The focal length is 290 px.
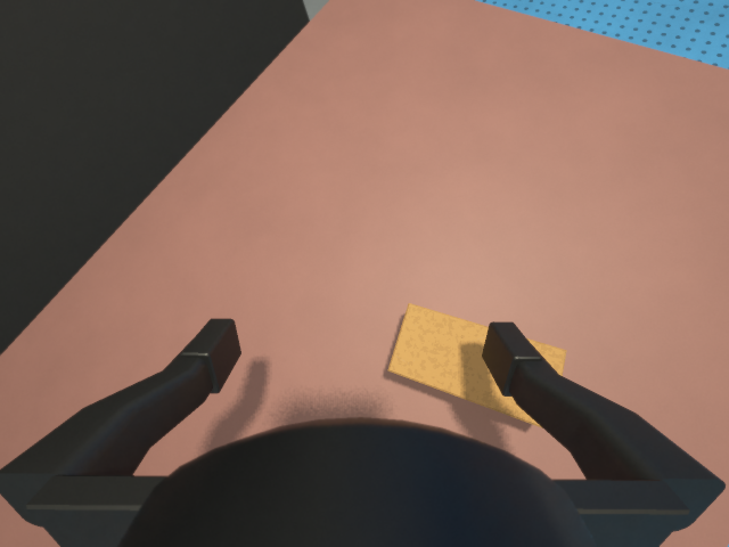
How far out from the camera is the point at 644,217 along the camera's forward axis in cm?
16.4

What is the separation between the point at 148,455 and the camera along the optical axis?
0.581 feet

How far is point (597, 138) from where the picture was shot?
0.18 metres

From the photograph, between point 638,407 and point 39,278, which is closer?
point 638,407

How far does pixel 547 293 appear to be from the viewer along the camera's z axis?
0.530 ft

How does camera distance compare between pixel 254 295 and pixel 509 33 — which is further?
pixel 509 33

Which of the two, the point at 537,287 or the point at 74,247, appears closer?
the point at 537,287

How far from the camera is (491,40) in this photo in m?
0.22

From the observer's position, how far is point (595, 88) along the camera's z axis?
19.3cm

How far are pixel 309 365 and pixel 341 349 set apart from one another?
0.071 ft

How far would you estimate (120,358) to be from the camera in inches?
7.89

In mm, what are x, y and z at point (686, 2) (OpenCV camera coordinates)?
(222, -187, 199)

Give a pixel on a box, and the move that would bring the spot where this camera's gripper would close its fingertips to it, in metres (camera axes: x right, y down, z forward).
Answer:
(457,359), offset (0.046, 0.016, 0.025)

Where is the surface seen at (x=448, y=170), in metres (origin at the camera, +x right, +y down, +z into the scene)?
(0.057, -0.070, 0.196)

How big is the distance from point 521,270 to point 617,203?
0.07 meters

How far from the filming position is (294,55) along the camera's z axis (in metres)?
0.26

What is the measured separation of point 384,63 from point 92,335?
305 millimetres

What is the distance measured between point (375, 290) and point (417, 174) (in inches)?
3.37
